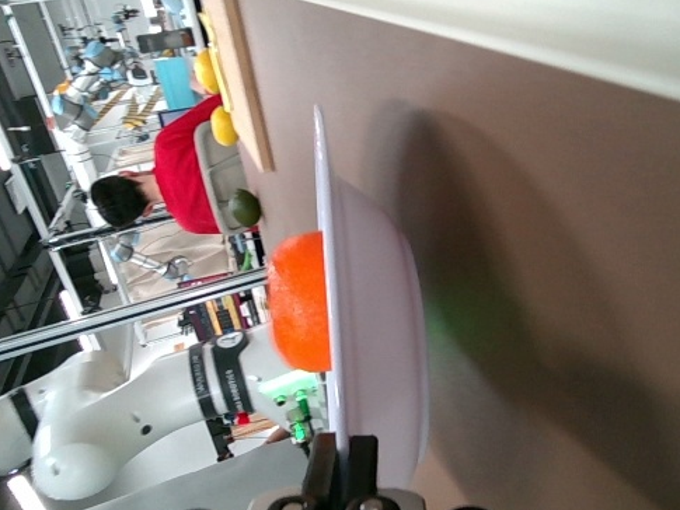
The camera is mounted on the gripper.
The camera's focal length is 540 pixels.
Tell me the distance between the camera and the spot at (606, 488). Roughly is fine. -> around 16 centimetres
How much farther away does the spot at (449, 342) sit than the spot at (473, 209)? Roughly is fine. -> around 6 centimetres
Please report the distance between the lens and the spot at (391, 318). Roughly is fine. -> around 18 centimetres
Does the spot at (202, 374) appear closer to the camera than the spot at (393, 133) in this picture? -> no
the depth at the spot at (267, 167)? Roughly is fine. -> around 77 centimetres
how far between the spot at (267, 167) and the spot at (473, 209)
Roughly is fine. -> around 60 centimetres
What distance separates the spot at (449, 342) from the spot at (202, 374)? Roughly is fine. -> around 59 centimetres
